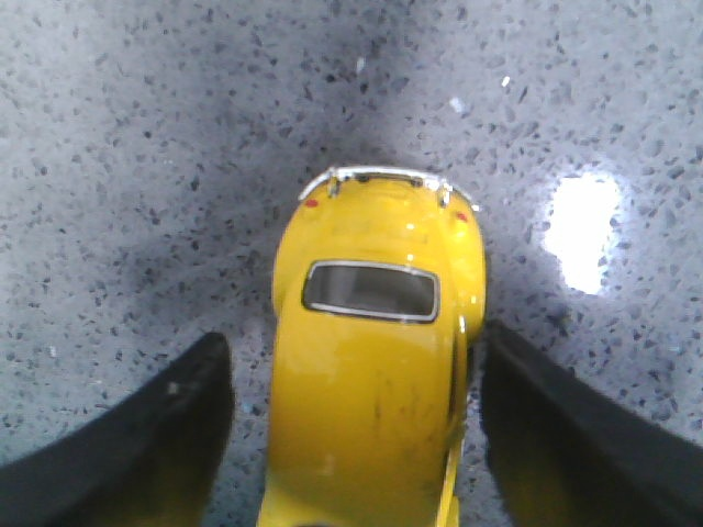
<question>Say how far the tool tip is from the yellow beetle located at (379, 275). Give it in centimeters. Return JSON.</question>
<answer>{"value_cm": 3.1}</answer>
